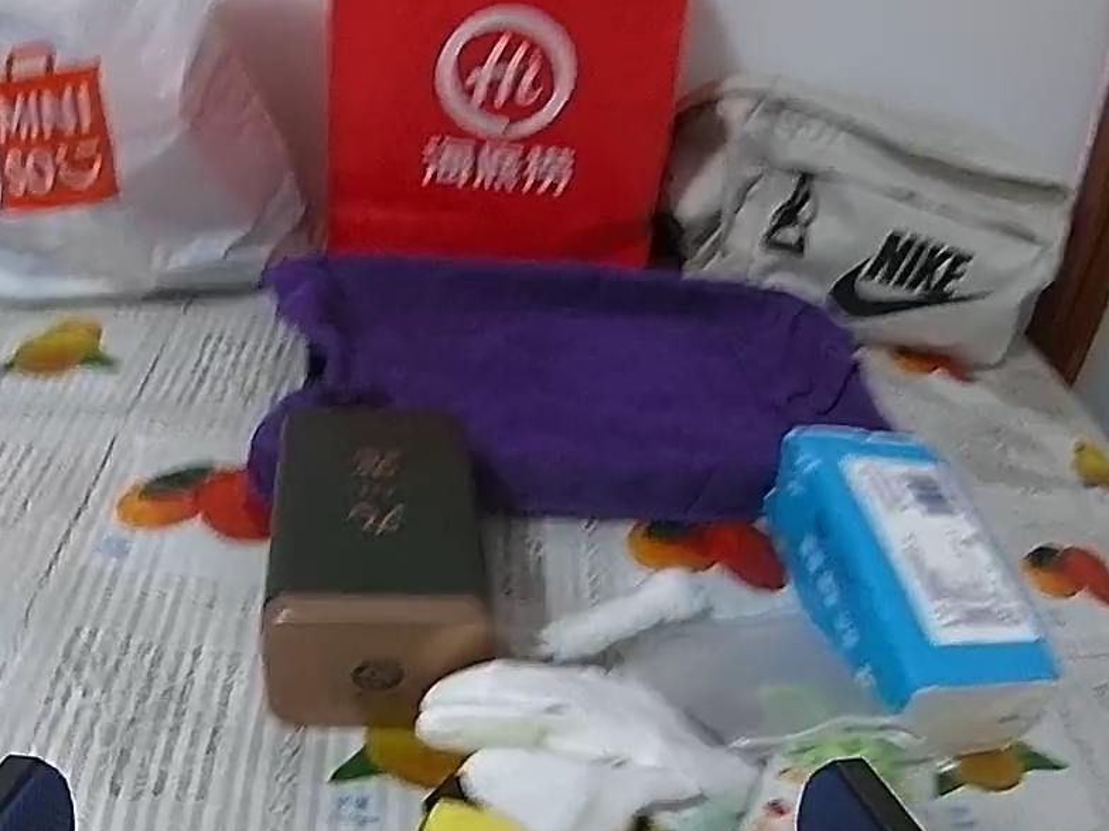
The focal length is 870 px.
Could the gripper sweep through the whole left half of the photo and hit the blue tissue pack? no
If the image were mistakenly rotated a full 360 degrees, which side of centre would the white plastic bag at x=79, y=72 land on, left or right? left
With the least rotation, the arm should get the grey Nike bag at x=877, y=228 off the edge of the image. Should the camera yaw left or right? left
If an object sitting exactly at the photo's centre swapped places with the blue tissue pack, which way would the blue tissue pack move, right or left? left
